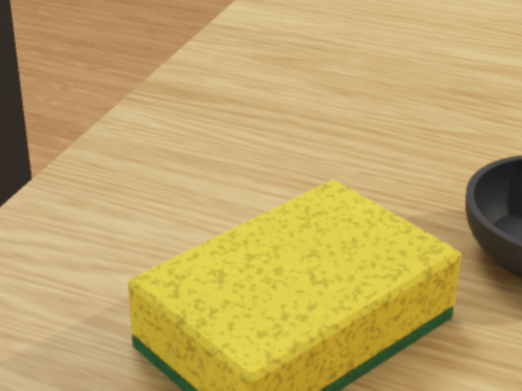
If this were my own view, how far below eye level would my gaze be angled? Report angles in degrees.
33
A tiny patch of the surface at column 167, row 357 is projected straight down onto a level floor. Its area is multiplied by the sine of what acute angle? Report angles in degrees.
3
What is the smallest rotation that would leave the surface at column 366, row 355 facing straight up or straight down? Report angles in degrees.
86
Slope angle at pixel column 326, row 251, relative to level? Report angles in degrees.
0
